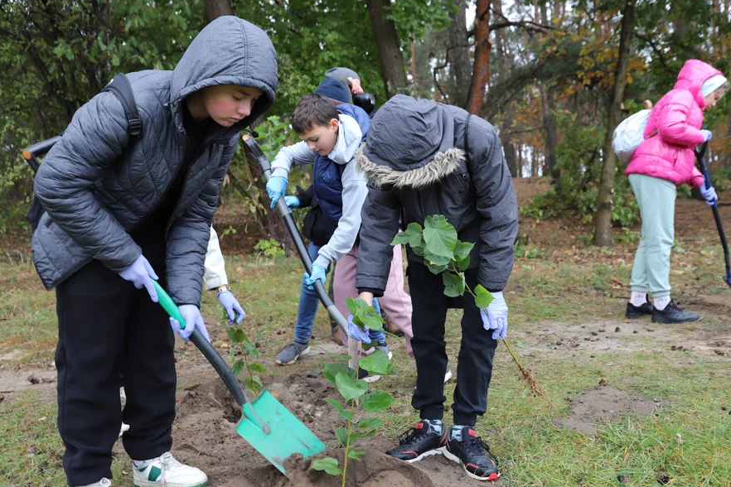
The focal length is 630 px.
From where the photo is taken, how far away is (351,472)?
2.83 meters

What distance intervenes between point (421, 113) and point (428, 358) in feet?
3.81

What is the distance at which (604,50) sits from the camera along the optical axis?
36.7ft

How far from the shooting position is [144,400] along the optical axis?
103 inches

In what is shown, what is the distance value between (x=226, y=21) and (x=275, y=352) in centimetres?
334

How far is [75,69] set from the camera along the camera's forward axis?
32.6 ft

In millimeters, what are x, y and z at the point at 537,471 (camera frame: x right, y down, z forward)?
(767, 1018, 2797)

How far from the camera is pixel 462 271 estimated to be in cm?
275

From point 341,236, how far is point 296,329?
1310 millimetres

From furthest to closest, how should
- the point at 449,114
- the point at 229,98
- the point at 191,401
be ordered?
the point at 191,401
the point at 449,114
the point at 229,98

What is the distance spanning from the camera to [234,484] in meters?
2.73

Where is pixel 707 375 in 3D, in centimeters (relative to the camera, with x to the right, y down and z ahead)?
(212, 82, 390)

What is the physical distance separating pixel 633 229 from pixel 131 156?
10.9 metres

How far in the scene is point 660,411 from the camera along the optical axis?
3.33 meters

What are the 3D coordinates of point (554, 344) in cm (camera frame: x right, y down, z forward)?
(149, 79, 494)

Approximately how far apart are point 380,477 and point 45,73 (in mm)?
9406

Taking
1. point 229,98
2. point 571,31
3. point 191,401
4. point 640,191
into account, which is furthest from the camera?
point 571,31

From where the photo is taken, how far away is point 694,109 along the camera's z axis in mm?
5257

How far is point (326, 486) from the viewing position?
2.71m

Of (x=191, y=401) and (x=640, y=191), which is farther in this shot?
(x=640, y=191)

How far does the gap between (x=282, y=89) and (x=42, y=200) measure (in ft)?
24.4

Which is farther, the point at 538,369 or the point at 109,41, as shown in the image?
the point at 109,41
